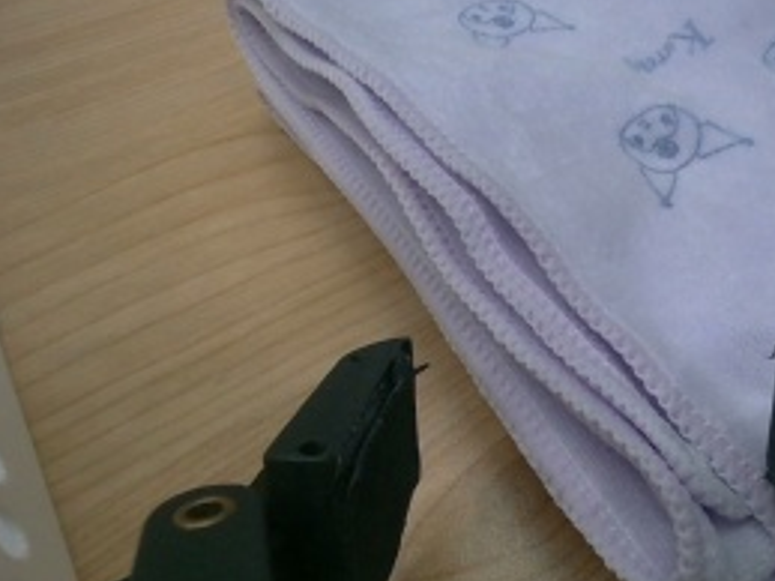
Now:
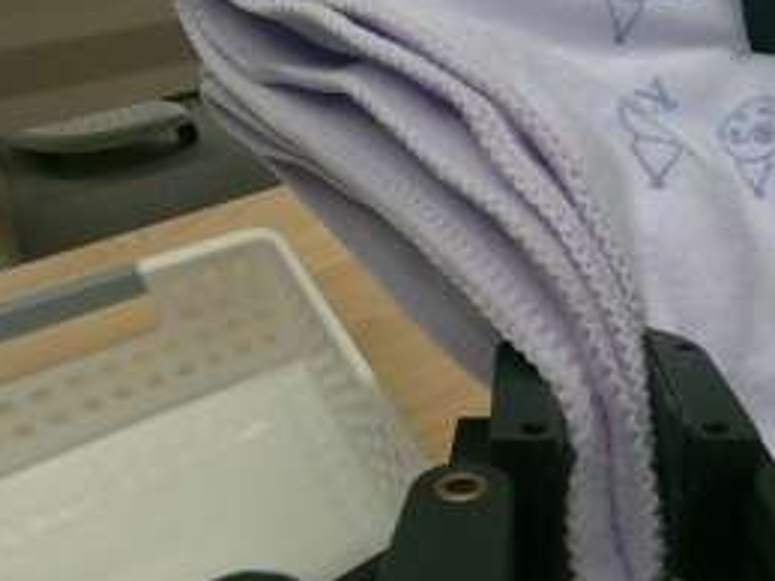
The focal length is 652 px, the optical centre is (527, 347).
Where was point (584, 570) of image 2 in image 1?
moved
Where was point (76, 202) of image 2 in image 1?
out of view
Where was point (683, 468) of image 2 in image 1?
on the gripper
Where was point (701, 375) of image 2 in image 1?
on the gripper
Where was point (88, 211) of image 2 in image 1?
out of view
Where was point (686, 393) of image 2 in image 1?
on the gripper
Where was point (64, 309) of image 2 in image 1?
out of view
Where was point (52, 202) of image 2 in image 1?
out of view
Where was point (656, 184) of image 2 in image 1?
moved
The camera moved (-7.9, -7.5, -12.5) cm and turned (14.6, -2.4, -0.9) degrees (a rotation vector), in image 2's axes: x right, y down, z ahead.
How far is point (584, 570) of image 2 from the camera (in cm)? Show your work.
In image 1: it moved, so can't triangulate
Estimated depth ≈ 8.5 cm
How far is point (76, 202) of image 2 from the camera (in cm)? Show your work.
In image 1: out of view, so can't triangulate
Estimated depth ≈ 155.6 cm
